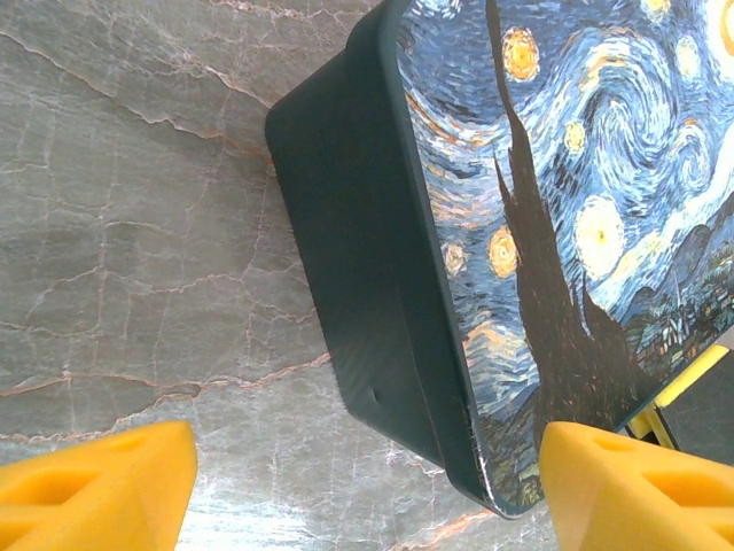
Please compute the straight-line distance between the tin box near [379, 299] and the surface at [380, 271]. About 0.009 m.
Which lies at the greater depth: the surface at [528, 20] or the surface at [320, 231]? The surface at [320, 231] sits farther back.
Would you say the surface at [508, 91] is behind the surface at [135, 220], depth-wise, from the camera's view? No.
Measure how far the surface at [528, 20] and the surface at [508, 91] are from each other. Somewhere around 0.019 m.
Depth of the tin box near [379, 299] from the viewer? 0.120 m or so.
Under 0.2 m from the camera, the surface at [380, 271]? Yes.
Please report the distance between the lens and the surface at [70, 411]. It's 0.125 m away.
